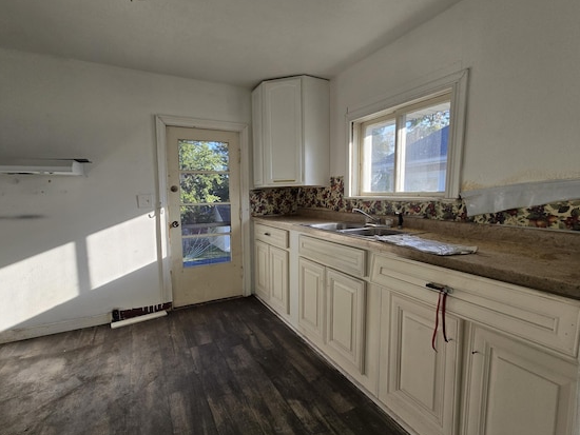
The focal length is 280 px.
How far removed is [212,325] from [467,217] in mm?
2093

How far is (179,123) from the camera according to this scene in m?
2.57

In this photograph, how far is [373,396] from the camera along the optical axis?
1.59 metres

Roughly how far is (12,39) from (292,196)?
2640 millimetres

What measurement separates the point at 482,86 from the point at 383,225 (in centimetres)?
100

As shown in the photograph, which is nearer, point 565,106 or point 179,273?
point 565,106

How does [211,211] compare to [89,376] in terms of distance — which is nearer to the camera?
[89,376]

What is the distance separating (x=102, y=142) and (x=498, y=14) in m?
2.86

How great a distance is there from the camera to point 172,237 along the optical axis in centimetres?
267

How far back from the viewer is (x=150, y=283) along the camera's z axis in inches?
102

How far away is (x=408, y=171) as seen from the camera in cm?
211

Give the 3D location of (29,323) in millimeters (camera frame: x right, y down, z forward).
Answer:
(-2124, 863, 2150)

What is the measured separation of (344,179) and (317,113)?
2.21 ft

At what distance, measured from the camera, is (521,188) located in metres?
1.44

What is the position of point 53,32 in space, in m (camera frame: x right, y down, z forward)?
(-1.60, -1.25, 1.76)

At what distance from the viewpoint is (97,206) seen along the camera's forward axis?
2.31 metres

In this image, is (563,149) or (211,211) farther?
(211,211)

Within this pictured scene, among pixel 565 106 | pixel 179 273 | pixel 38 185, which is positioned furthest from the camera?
pixel 179 273

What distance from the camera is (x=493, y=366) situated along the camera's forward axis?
1058mm

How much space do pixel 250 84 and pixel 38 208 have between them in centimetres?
216

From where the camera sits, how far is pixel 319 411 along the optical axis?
4.97 ft

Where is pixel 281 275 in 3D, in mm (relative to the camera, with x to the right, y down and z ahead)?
(-86, 508, 2442)

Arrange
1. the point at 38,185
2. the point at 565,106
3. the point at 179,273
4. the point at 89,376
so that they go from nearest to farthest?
the point at 565,106 → the point at 89,376 → the point at 38,185 → the point at 179,273
